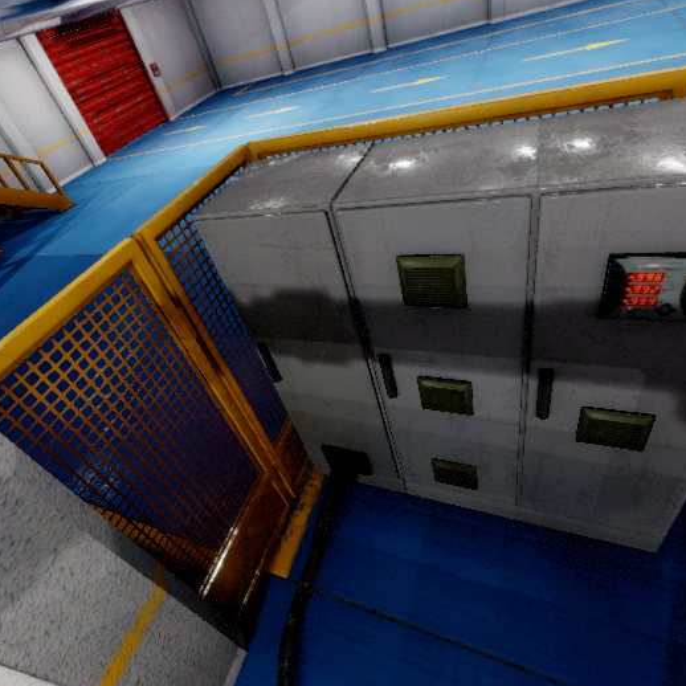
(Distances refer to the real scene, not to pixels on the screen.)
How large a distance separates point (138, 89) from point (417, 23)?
10.6 m

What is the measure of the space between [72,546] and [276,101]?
1545 cm

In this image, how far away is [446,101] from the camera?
931 centimetres

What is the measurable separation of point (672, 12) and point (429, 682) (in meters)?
14.0

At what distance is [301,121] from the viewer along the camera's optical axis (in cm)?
1119

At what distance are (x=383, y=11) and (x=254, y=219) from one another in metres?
17.7

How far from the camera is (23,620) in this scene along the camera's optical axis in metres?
1.31

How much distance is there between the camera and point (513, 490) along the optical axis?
250 centimetres

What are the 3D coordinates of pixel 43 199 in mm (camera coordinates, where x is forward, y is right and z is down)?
(9997, -7580, -3632)

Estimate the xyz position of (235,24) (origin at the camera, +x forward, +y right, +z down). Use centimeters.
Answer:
(1678, -453, -1327)

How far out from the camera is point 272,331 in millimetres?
2211

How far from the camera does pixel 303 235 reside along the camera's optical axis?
169cm

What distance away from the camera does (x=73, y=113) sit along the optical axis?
1266 centimetres

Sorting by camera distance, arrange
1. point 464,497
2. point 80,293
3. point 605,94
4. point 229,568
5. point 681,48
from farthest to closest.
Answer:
point 681,48 > point 464,497 > point 229,568 > point 605,94 > point 80,293

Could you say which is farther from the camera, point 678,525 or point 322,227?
point 678,525

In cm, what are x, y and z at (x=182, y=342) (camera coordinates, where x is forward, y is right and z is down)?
(201, -79, -1)

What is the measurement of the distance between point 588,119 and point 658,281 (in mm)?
664

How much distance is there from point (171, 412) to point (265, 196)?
303 centimetres

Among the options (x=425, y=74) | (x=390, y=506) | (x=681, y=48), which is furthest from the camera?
(x=425, y=74)

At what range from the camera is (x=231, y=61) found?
17878 millimetres

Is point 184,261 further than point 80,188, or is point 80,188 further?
point 80,188

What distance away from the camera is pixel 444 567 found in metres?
2.67

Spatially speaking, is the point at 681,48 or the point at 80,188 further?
the point at 80,188
